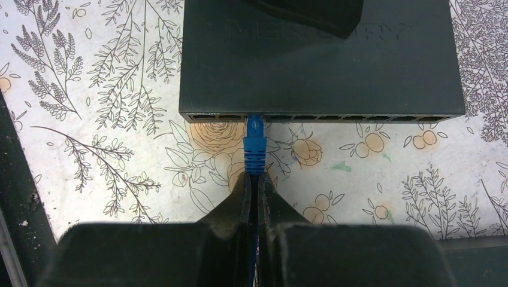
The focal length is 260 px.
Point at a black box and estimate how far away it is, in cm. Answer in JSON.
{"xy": [267, 67], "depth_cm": 14.0}
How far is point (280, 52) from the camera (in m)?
0.141
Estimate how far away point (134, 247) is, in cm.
3.2
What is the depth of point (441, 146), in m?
0.164
